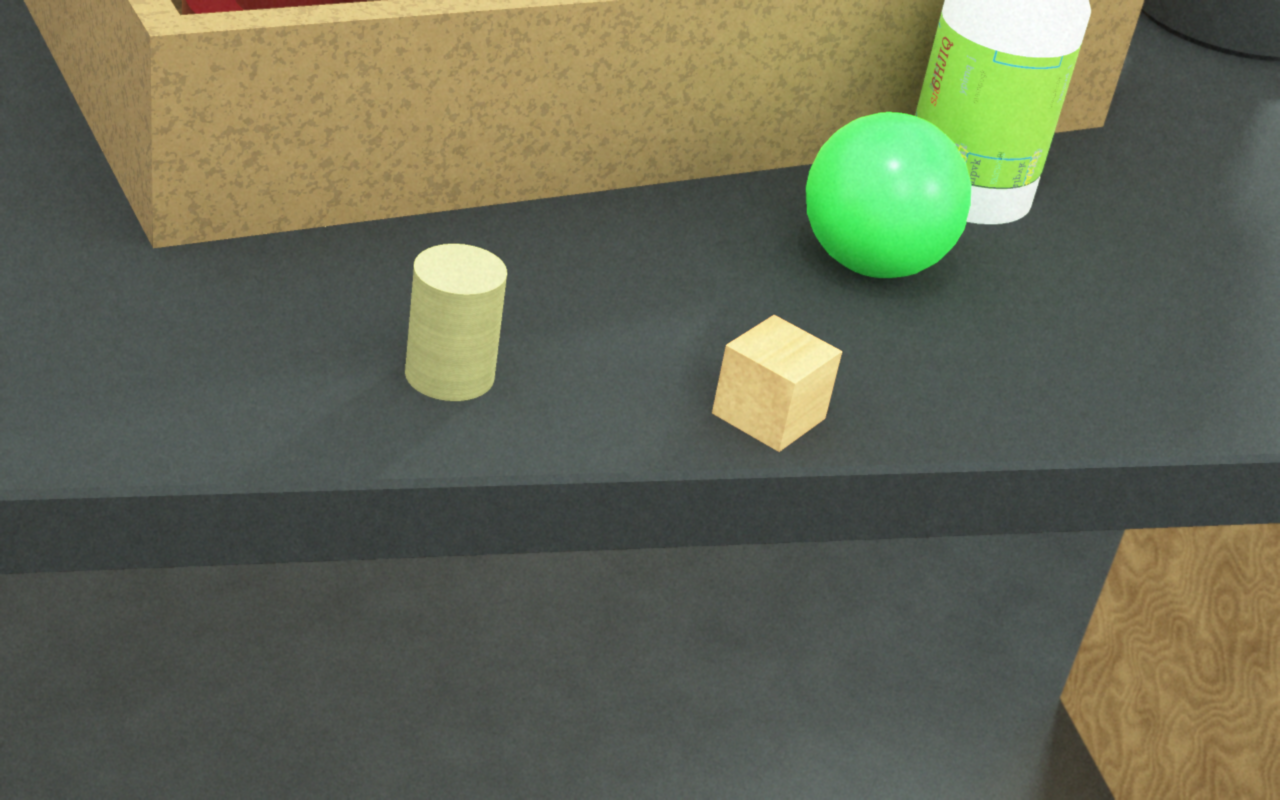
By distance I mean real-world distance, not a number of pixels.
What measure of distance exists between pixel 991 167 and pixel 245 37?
274 mm

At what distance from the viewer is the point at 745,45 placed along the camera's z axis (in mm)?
661

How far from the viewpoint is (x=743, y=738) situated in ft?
4.954

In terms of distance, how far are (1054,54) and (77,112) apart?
0.349 meters

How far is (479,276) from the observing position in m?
0.541

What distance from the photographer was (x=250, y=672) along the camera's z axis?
1490mm

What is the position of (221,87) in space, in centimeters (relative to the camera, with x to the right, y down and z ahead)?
(-13.1, -9.7, 57.5)

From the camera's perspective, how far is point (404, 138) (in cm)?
61.7

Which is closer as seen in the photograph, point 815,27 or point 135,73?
point 135,73

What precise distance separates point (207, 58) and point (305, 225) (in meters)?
0.073

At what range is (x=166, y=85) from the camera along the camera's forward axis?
0.566 metres

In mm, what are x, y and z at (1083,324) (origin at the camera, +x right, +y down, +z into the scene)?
(155, -26, 643)

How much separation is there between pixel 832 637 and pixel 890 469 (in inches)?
42.73

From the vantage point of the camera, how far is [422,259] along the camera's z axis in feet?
1.784

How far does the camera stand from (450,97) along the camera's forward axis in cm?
61.6

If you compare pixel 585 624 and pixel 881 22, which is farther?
pixel 585 624

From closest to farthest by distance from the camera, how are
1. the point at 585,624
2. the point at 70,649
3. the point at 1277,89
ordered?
the point at 1277,89
the point at 70,649
the point at 585,624
